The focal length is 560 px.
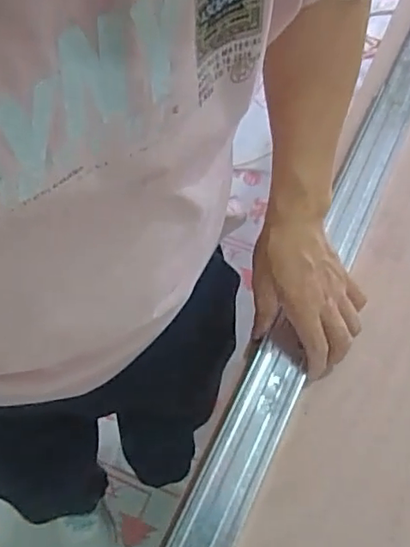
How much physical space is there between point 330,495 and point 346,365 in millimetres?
127

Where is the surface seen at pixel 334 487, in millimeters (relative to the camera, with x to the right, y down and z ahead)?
(119, 197, 491)

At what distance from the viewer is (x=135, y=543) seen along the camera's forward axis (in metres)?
1.117

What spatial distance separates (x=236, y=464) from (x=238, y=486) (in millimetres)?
19

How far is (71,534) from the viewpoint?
1.080 meters

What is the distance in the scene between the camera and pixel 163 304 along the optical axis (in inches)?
15.71

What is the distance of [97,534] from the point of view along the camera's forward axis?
1.096m

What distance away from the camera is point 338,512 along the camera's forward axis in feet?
1.570

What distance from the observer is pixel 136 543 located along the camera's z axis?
1116 mm

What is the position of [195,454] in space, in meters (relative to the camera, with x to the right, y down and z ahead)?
(-0.017, 0.373, 1.112)

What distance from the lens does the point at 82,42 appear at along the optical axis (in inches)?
8.78

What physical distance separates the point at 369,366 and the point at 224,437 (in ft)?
0.537

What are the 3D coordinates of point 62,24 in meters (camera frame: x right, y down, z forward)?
(-0.051, -0.089, 0.213)

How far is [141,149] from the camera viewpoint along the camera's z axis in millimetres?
271

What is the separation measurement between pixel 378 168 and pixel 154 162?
43.8 centimetres

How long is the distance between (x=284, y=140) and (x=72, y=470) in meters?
0.492

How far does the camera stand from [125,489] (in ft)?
3.826
